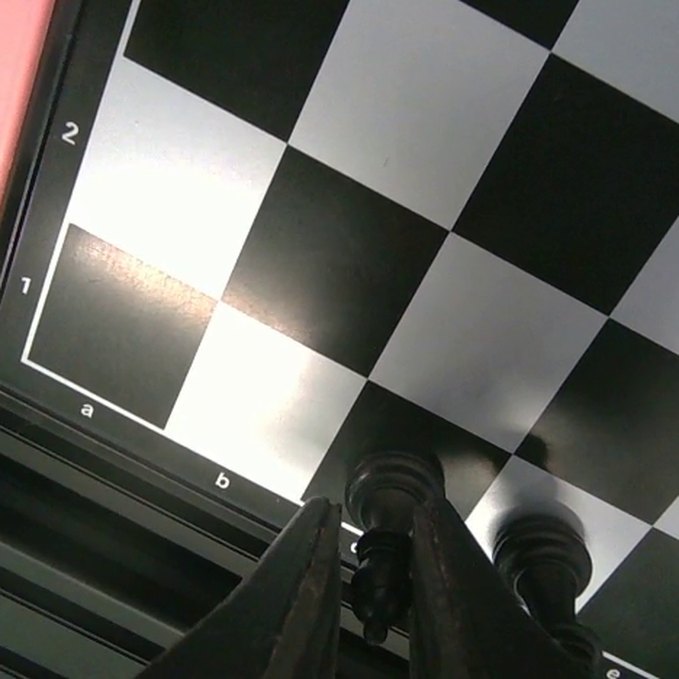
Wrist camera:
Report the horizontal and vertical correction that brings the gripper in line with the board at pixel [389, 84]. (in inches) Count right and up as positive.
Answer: +0.0, +2.7
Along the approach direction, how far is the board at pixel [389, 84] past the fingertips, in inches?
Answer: 1.1
